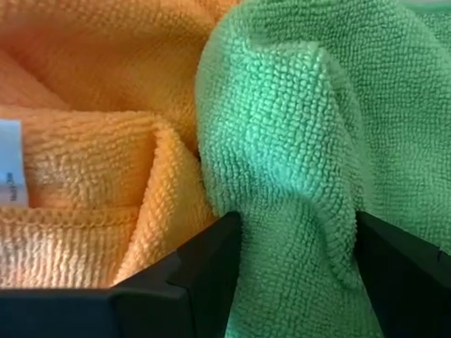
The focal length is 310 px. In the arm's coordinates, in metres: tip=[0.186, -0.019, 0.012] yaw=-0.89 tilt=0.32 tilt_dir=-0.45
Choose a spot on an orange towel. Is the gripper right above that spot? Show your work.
Orange towel: pixel (81, 160)
Spot straight below the gripper: (298, 225)
Gap right in the picture ~ -0.066 m
Gap up in the picture ~ 0.028 m
Picture right, in the arm's axes = (cos(yaw), sin(yaw)) = (cos(-0.89), sin(-0.89)) = (0.629, -0.777)
Picture up, in the arm's axes = (-sin(yaw), cos(yaw)) = (0.777, 0.629)
Move = gap right * picture right + gap up * picture up = -0.066 * (0.629, -0.777) + 0.028 * (0.777, 0.629) = (-0.020, 0.069) m
Goal = tip + move = (0.186, -0.019) + (-0.020, 0.069) = (0.166, 0.050) m
Length of the move = sqrt((-0.020)**2 + 0.069**2) = 0.072 m
Lined up (within 0.02 m)? 0.072 >= 0.02, so no
